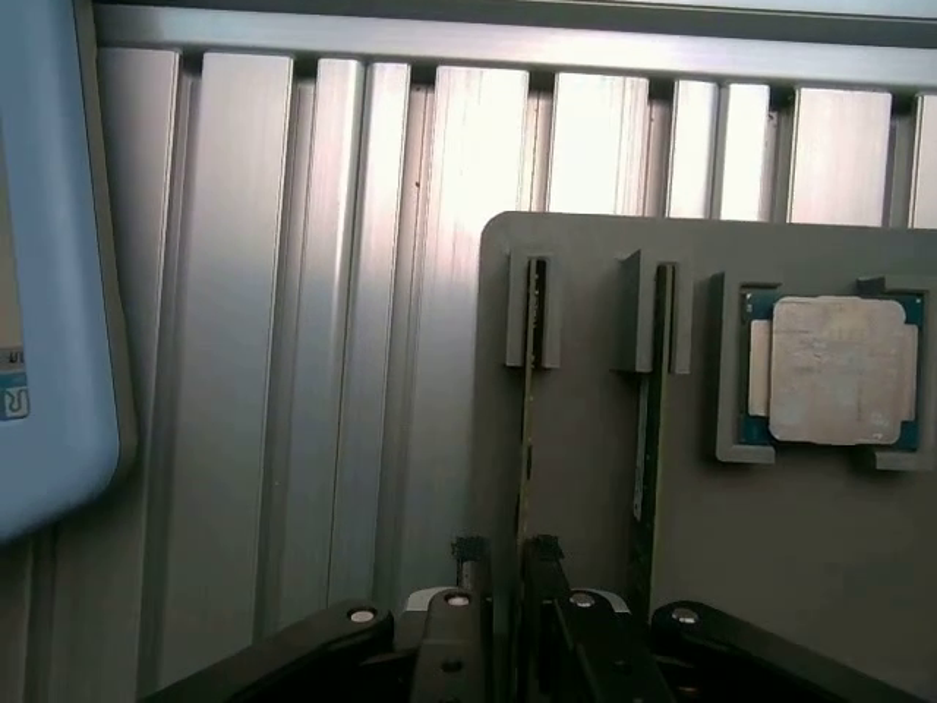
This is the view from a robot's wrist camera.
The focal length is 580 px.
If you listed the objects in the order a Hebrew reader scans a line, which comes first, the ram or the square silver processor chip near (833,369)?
the square silver processor chip

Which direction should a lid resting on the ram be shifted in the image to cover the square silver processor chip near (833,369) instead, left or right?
right

